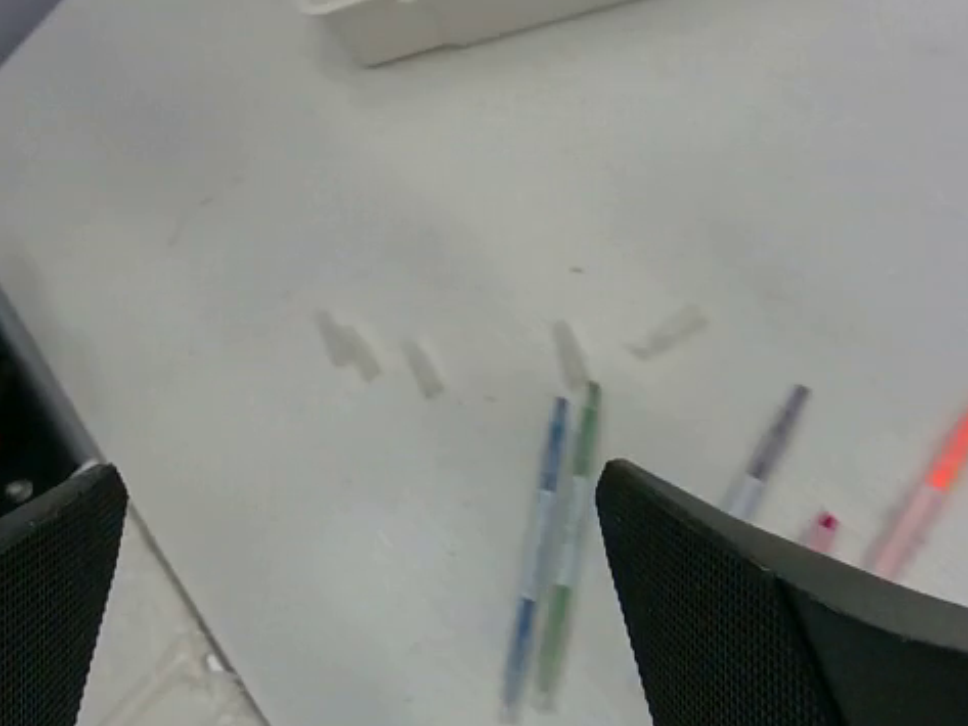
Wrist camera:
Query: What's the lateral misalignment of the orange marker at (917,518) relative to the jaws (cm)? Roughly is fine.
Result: Right 21 cm.
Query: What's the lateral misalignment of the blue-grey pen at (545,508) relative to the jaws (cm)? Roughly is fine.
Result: Right 8 cm.
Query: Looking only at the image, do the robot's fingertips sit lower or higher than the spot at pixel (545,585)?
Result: Higher.
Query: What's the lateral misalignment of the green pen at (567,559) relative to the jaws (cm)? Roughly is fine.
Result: Right 9 cm.
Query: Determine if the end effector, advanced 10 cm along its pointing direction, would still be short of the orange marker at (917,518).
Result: No.
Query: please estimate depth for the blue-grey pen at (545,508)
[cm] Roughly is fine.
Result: 36 cm.
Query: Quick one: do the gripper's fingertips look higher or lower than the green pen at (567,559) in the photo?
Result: Higher.
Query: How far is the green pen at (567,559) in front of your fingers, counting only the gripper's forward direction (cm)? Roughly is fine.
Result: 8 cm.
